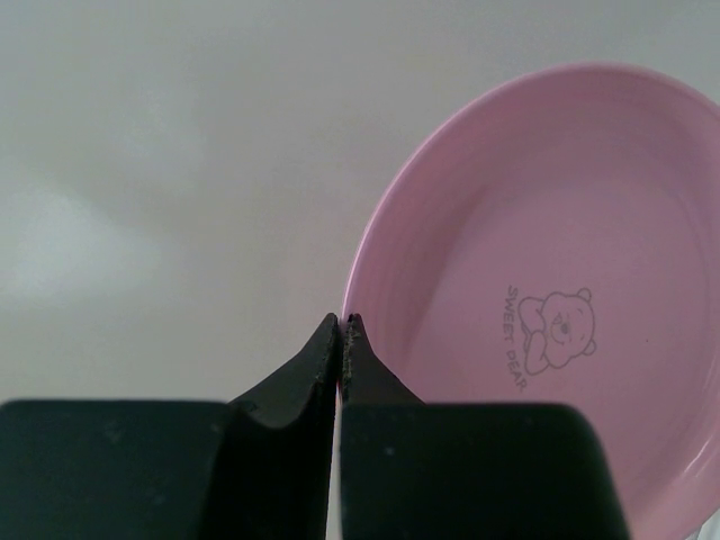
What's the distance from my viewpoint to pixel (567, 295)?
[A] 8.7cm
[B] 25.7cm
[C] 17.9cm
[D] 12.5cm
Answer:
C
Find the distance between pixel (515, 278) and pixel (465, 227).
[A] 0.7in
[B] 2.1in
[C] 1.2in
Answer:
C
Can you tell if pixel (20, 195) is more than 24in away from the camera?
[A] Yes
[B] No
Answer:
B
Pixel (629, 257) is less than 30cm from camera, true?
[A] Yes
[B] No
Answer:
A
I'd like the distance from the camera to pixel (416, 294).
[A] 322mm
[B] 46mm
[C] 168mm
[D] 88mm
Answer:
C
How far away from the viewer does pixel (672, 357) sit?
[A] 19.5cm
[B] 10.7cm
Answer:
A
